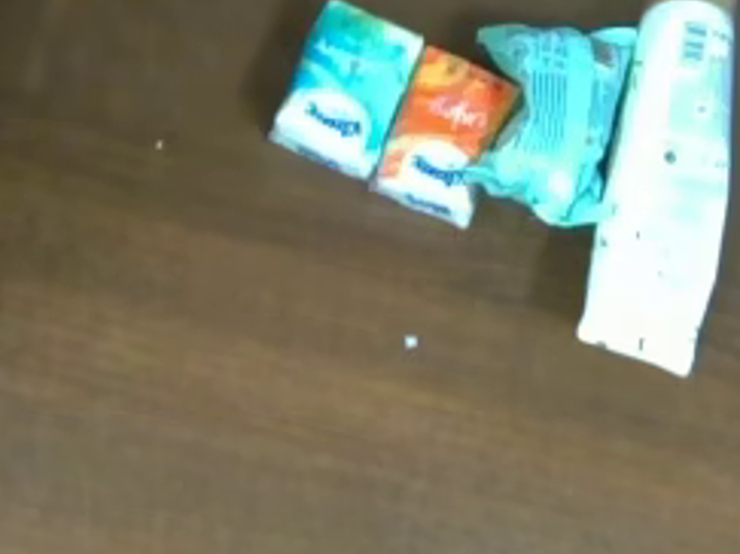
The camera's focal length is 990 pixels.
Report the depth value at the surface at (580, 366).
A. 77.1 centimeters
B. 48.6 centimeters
B
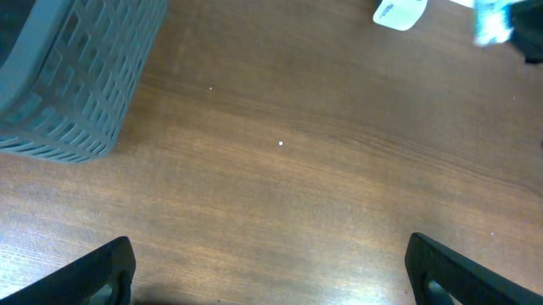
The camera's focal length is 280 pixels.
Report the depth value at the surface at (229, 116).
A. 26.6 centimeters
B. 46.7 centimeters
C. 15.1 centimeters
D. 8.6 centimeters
B
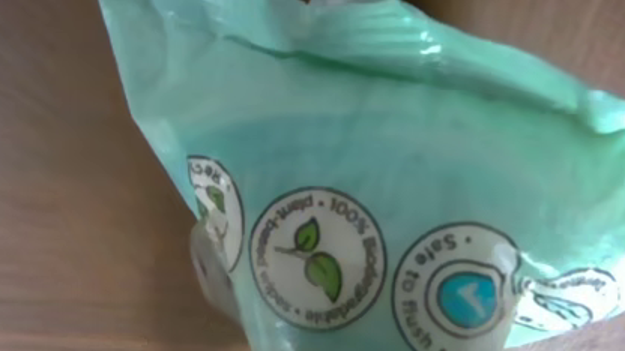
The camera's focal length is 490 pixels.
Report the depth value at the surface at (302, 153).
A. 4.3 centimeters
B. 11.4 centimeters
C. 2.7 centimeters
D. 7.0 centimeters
D
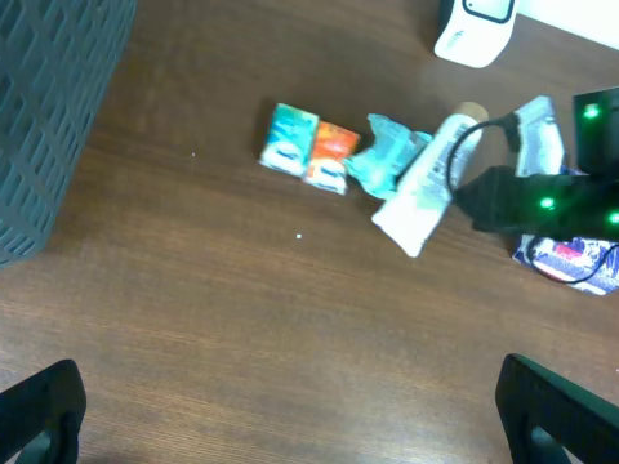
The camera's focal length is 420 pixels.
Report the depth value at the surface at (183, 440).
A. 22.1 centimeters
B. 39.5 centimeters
B
